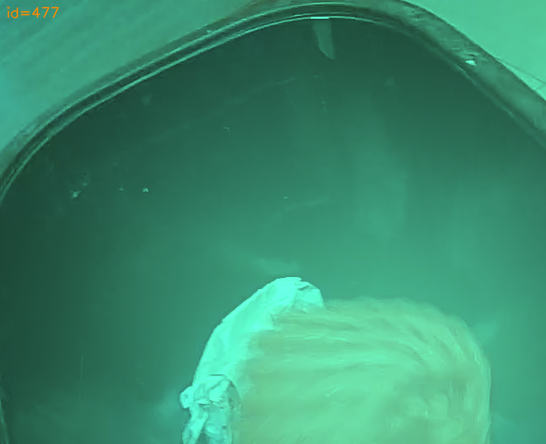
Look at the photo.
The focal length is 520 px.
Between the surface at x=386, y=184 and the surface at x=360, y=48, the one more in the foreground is the surface at x=360, y=48.
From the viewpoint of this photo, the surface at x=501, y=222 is 18.7 centimetres away.
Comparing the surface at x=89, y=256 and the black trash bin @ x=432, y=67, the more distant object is the surface at x=89, y=256.
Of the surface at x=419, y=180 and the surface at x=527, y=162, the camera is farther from the surface at x=419, y=180.
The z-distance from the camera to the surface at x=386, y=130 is 23.8 centimetres.
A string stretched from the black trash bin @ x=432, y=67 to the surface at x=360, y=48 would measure 4.1 centimetres.
